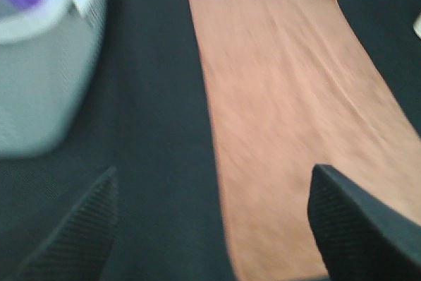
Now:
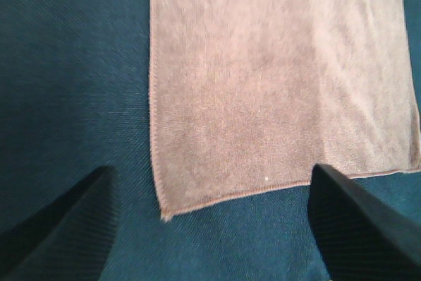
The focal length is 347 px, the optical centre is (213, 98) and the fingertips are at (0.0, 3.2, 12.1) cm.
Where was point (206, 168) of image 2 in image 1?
[272, 261]
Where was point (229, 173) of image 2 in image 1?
[291, 264]
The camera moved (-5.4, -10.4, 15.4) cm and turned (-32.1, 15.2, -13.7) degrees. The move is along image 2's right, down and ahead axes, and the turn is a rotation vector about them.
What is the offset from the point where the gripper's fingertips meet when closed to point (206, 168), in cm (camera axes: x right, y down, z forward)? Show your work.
Same point in image 1: (272, 261)
Lens distortion: small
With the camera's turn undone = (272, 261) rotated by (32.1, -15.2, 13.7) degrees = (162, 54)
Parallax in y = 54 - 168 = -114 px
Pixels from centre = 54 - 98 = -44 px
Depth = (focal length * move down - pixels from centre * move ahead) / parallax = (347 * (-10.4) - (-44) * 15.4) / (-114) = (-3608.8 - (-677.6)) / (-114) = -2931.2 / (-114) = 25.7 cm
Right of the camera = (x - centre x) * depth / focal length = (206 - 213) * 25.7 / 347 = -0.5 cm
Down from the camera = (y - centre y) * depth / focal length = (168 - 98) * 25.7 / 347 = 5.2 cm
Offset = (right, down, depth) - fingertips = (-0.5, 5.2, 25.7) - (0.0, 3.2, 12.1) = (-0.5, 2.0, 13.6) cm
If I closed now, would that point be between the fingertips? no
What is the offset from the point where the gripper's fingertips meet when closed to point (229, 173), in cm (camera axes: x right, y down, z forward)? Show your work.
Same point in image 1: (291, 264)
Lens distortion: small
With the camera's turn undone = (291, 264) rotated by (32.1, -15.2, 13.7) degrees = (179, 60)
Parallax in y = 60 - 173 = -113 px
Pixels from centre = 60 - 98 = -38 px
Depth = (focal length * move down - pixels from centre * move ahead) / parallax = (347 * (-10.4) - (-38) * 15.4) / (-113) = (-3608.8 - (-585.2)) / (-113) = -3023.6 / (-113) = 26.8 cm
Right of the camera = (x - centre x) * depth / focal length = (229 - 213) * 26.8 / 347 = 1.2 cm
Down from the camera = (y - centre y) * depth / focal length = (173 - 98) * 26.8 / 347 = 5.8 cm
Offset = (right, down, depth) - fingertips = (1.2, 5.8, 26.8) - (0.0, 3.2, 12.1) = (1.2, 2.6, 14.7) cm
If I closed now, would that point be between the fingertips? no
